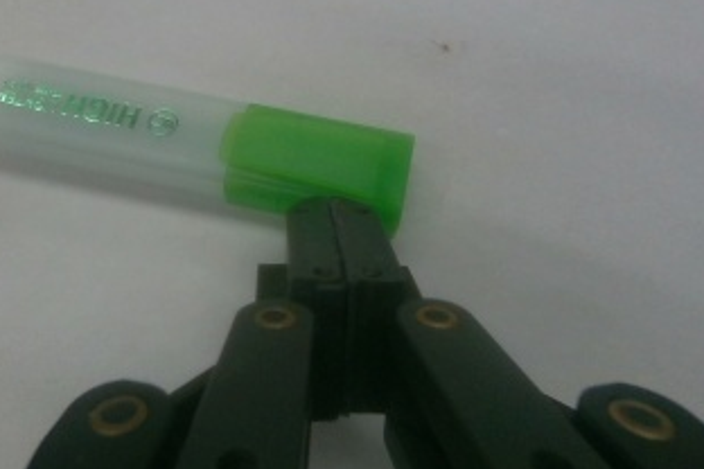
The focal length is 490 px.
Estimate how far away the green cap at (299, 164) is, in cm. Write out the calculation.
True span ≈ 4.2 cm
Opposite edges: (223, 150), (406, 186)
Apparent span = √((406 - 223)² + (186 - 150)²) = 187 px
Distance = focal length × true span / apparent span = 490 × 4.2 / 187 = 11.0 cm
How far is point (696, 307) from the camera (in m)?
0.109
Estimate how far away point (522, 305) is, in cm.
11.1
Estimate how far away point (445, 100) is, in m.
0.130
